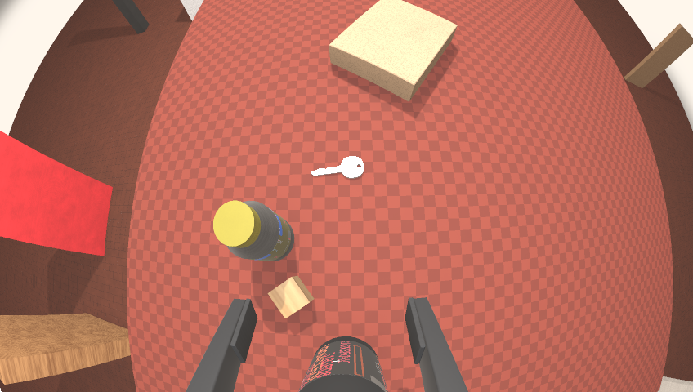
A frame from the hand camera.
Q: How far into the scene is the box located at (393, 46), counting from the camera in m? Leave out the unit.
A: 0.27
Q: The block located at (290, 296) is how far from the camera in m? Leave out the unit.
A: 0.21
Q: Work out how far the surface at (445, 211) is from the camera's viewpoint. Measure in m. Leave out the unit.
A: 0.25
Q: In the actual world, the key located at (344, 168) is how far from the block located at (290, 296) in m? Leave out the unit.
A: 0.13
